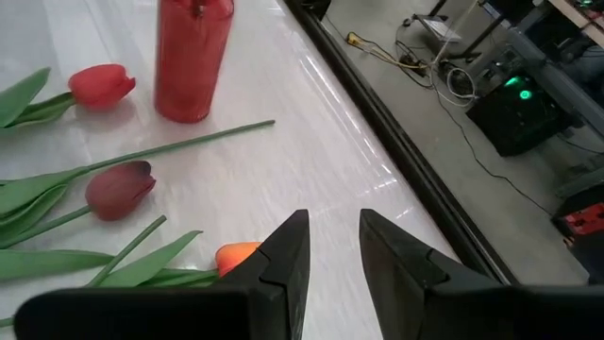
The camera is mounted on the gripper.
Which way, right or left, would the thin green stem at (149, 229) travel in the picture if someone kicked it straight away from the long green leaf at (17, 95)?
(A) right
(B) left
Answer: (A) right
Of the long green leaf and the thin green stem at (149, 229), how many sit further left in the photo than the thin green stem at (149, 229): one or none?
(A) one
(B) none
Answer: (A) one
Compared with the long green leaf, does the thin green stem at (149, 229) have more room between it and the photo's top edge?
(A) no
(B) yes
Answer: (B) yes
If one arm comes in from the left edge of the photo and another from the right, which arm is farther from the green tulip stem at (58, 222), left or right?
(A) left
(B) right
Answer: (B) right
